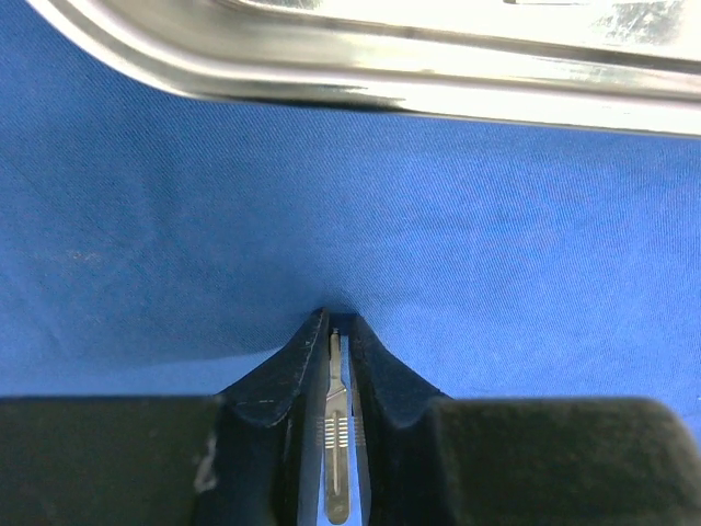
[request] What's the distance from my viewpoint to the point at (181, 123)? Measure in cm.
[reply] 10.2 cm
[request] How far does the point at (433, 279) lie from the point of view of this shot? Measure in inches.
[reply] 5.3 in
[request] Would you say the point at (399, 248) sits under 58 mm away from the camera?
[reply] no
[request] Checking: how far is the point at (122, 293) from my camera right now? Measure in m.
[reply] 0.125 m
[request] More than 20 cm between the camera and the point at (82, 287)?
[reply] no
